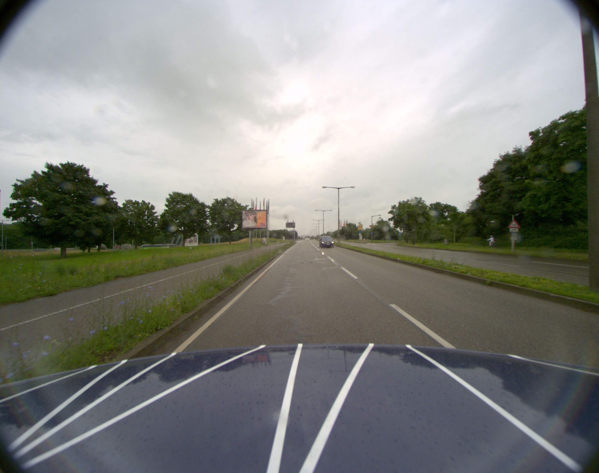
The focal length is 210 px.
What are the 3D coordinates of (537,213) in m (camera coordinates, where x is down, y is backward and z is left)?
(-2.25, -18.49, -20.86)

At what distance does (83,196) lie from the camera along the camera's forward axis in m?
32.2

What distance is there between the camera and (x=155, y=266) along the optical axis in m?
9.97

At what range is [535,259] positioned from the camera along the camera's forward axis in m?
15.8

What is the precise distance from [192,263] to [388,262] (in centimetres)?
1177

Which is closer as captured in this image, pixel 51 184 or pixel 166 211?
pixel 51 184

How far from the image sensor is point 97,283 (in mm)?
6982

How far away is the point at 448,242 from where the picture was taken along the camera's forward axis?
36504 millimetres

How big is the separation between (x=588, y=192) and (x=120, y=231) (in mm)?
61375

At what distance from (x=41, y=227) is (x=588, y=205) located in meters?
50.3

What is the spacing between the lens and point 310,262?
45.1 ft

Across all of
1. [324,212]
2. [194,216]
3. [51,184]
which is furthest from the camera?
[324,212]

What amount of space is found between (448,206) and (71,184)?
89.0m

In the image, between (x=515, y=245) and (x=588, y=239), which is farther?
(x=515, y=245)

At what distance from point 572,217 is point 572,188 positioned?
6.19m

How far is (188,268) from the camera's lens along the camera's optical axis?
36.7 feet

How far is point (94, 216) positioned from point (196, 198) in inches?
860

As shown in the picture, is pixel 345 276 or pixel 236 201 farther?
pixel 236 201

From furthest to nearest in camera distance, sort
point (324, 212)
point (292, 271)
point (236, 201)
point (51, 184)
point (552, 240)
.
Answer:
1. point (324, 212)
2. point (236, 201)
3. point (51, 184)
4. point (552, 240)
5. point (292, 271)

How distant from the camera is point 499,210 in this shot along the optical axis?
25.2 metres

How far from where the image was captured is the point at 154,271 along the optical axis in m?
9.28

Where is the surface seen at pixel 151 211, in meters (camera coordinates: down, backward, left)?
(-6.38, -49.93, 35.49)

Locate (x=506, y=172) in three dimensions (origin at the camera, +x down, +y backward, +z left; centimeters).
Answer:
(-788, -2511, -2462)
